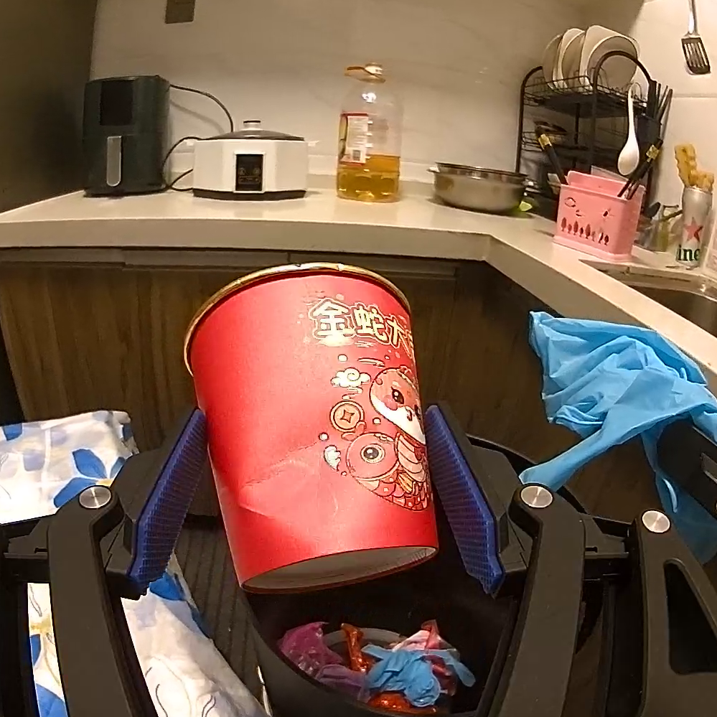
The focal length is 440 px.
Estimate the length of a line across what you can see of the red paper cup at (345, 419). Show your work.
True size ≈ 5.7 cm
Opposite edges: (208, 440), (421, 409)
Size in pixels = √((421 − 208)² + (440 − 409)²) = 215 px
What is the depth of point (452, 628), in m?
0.34
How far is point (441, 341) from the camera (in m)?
0.79
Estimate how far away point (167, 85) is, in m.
0.98
